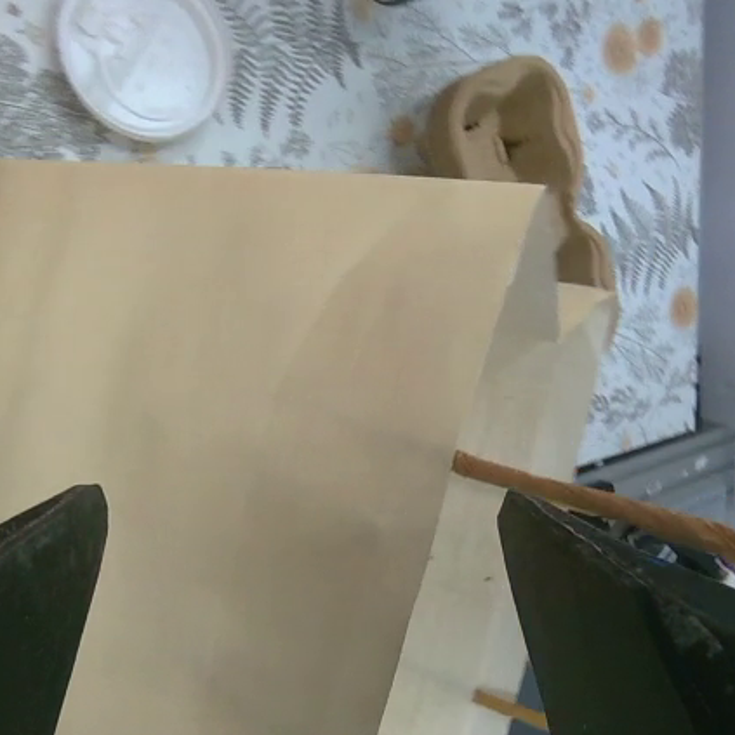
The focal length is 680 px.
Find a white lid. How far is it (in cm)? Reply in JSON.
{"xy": [146, 61], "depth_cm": 36.9}
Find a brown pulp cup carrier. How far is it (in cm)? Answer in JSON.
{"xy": [503, 125], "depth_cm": 46.9}
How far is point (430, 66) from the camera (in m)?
0.469
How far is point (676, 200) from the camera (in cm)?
61.5
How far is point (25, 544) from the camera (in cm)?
10.8
